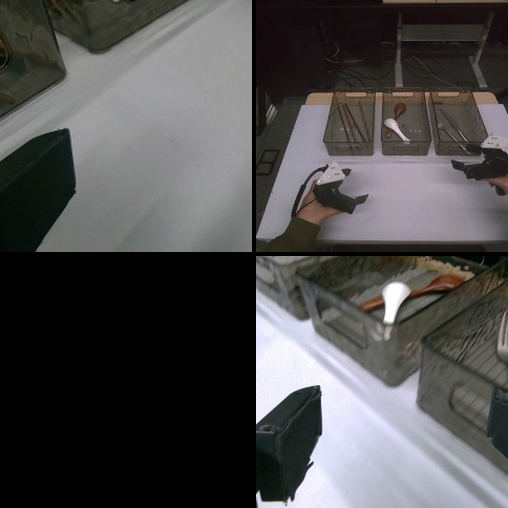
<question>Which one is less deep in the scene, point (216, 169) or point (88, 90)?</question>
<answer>point (216, 169)</answer>
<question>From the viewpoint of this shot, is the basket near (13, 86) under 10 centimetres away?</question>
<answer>nope</answer>
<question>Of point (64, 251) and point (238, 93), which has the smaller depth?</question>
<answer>point (64, 251)</answer>
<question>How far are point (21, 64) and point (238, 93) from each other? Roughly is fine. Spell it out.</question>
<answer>fifteen centimetres</answer>
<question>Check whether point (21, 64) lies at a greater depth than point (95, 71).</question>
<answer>nope</answer>
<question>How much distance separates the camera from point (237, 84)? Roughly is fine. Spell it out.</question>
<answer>nineteen centimetres</answer>
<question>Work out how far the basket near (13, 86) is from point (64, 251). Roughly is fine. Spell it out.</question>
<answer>eleven centimetres</answer>
